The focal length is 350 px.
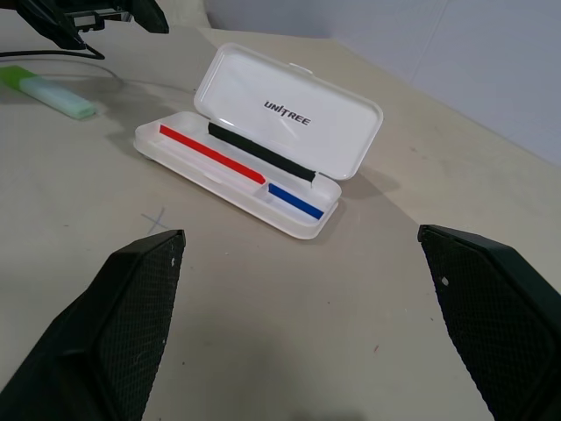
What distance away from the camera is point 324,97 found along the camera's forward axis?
0.993 feet

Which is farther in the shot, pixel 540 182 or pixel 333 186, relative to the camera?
pixel 540 182

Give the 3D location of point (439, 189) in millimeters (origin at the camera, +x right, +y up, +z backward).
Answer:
(190, 24, -397)

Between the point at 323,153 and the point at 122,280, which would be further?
the point at 323,153

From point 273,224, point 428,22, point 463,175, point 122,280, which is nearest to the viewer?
point 122,280

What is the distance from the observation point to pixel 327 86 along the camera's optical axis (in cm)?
30.2

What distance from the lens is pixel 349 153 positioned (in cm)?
29.5

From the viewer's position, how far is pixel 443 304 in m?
0.09

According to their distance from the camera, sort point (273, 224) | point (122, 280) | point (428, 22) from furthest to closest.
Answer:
point (428, 22), point (273, 224), point (122, 280)

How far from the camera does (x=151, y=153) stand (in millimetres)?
314

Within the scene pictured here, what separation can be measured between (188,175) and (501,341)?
27.4cm

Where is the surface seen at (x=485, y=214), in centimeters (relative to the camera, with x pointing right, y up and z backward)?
(23.1, -0.4, -37.6)

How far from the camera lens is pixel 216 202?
0.30 metres

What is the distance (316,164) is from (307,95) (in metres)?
0.06

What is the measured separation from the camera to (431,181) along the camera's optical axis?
40.8 cm

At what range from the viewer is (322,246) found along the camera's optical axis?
280 mm

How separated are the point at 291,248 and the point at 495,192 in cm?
30.4

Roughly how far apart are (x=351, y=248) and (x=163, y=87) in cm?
31.6

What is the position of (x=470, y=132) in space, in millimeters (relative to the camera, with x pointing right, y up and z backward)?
(331, 133, -580)

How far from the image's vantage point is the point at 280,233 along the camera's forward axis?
282 millimetres

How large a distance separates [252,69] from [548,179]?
1.492 feet

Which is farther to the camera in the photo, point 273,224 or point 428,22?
point 428,22
